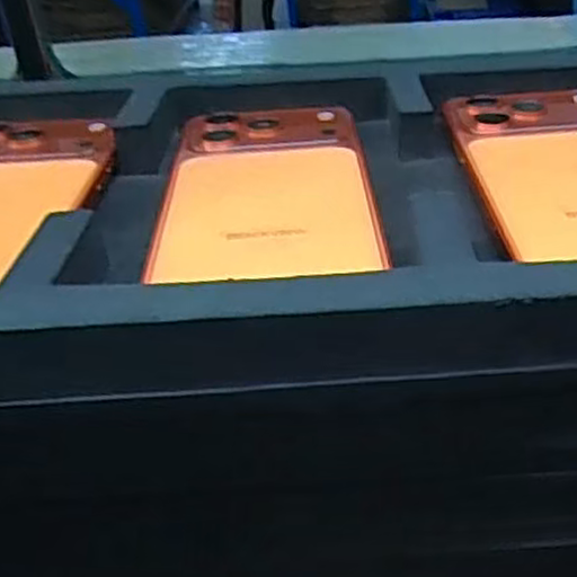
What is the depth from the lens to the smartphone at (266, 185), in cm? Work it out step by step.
Edge pixels: (143, 264), (391, 264)
True size across the view ≈ 9.3 cm
Apparent size = 391 - 143 = 248 px
Focal length ≈ 800 px
Depth = focal length * true size / apparent size = 800 * 9.3 / 248 = 30.0 cm
